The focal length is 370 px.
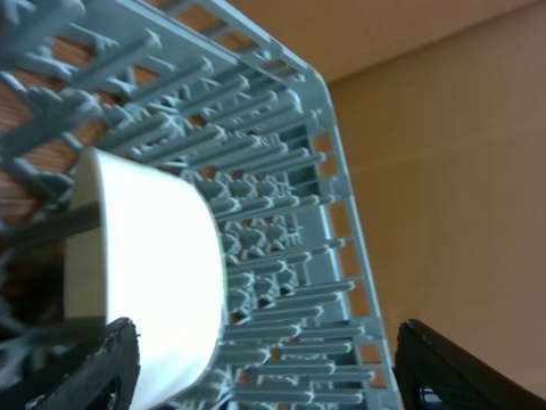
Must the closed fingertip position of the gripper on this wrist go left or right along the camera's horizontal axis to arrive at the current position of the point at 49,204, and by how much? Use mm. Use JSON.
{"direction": "left", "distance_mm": 134}

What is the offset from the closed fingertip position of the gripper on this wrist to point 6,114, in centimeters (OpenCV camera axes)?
(-15.4, -8.7, 11.6)

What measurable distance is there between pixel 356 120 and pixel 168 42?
461mm

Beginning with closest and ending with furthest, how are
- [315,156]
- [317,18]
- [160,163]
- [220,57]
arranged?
1. [160,163]
2. [220,57]
3. [315,156]
4. [317,18]

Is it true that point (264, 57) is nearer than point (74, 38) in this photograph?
No

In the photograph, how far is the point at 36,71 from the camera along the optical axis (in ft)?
0.77

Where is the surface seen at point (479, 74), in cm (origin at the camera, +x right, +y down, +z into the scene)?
(33.3, -21.0, 59.5)

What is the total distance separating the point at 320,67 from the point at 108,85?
0.45 metres

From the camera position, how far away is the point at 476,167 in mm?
592

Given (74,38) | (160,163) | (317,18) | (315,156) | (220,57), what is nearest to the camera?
(74,38)

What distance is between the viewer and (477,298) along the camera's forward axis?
57.9cm

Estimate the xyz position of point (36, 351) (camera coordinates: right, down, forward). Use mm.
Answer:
(-124, 77, 190)

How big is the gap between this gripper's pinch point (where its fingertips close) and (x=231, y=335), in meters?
0.27

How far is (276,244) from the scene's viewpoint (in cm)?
45.8

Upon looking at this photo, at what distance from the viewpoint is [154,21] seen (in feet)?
0.92

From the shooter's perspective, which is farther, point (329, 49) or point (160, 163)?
point (329, 49)

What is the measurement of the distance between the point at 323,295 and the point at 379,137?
35.0 centimetres

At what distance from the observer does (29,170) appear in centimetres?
21.0

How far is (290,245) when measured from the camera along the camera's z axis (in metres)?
0.49

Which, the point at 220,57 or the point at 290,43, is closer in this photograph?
the point at 220,57

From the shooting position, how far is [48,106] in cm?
22.3

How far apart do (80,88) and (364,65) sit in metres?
0.54

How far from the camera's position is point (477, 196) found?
589 mm

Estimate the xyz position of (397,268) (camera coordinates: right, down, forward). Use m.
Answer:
(0.216, 0.109, 0.643)

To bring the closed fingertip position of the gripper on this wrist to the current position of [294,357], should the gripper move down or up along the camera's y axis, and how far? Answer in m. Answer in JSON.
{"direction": "down", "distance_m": 0.142}

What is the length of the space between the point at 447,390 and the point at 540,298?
0.60 m

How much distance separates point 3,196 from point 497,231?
2.041ft
